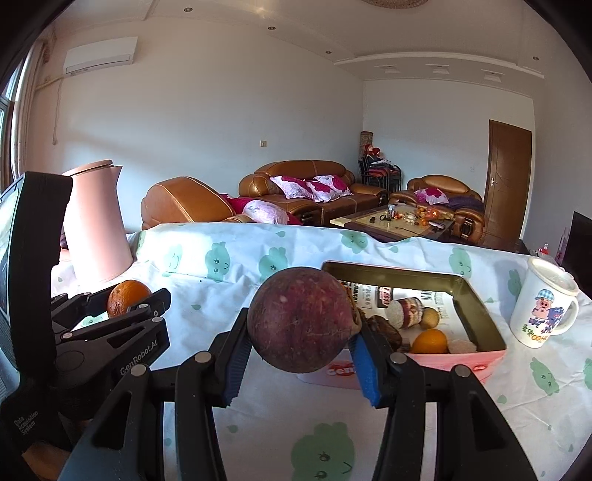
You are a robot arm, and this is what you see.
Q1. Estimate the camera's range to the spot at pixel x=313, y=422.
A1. ~13.9 centimetres

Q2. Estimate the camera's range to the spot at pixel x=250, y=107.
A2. ~235.2 centimetres

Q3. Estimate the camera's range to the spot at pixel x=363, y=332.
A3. ~9.3 centimetres

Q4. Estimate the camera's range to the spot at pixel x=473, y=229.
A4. ~245.7 centimetres

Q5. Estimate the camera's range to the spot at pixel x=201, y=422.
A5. ~4.4 centimetres

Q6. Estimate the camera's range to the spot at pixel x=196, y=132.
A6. ~201.3 centimetres

